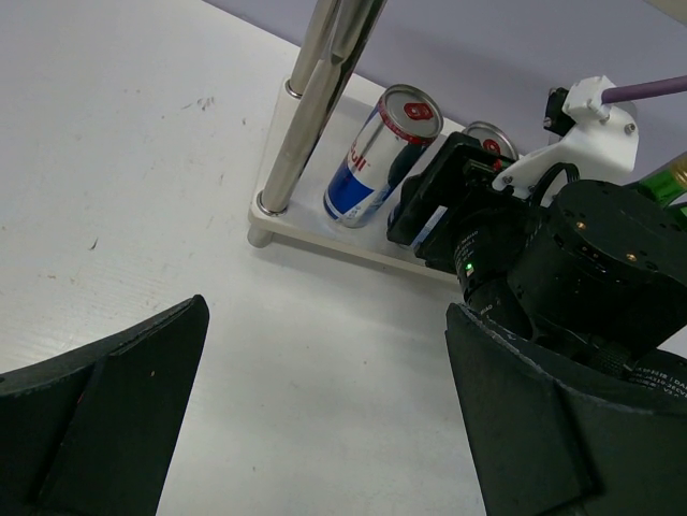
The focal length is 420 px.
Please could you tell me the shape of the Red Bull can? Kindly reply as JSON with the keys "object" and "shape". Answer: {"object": "Red Bull can", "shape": "cylinder"}
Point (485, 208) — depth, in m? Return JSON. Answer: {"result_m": 0.280}
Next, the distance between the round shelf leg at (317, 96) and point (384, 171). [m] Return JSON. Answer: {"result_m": 0.088}
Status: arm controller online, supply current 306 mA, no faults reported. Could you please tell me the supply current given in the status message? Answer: The supply current is 306 mA.
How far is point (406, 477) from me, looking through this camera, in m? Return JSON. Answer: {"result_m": 0.388}
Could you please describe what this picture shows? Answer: A robot arm with a black gripper is reaching towards drink cans on a low, pale shelf with metal posts, seen from above between two dark gripper fingers.
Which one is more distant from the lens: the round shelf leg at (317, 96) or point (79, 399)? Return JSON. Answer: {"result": "round shelf leg at (317, 96)"}
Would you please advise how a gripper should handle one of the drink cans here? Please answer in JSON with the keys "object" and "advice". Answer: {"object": "drink can", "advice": "Grip it gently around the sides, keep it upright, and avoid squeezing hard enough to dent the thin metal."}
